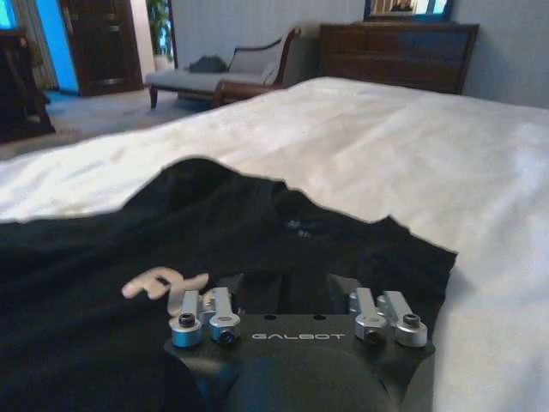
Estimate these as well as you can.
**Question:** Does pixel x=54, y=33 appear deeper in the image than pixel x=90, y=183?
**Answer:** yes

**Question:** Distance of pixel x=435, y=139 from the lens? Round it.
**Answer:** 0.68 m.

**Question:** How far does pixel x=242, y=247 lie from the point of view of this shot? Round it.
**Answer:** The camera is 0.35 m from pixel x=242, y=247.

